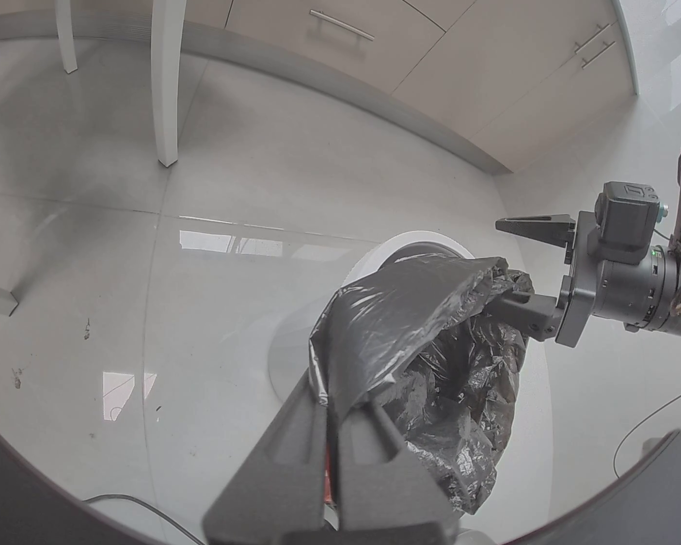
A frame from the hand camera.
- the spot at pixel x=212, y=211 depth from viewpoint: 36.4 centimetres
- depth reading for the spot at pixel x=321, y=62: 45.8 centimetres
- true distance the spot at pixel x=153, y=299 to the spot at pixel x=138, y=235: 9.7 centimetres
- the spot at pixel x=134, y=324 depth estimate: 26.9 centimetres
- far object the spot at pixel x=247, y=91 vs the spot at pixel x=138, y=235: the spot at pixel x=247, y=91
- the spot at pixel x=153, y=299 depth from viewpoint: 29.0 centimetres
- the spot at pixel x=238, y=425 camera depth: 30.6 centimetres
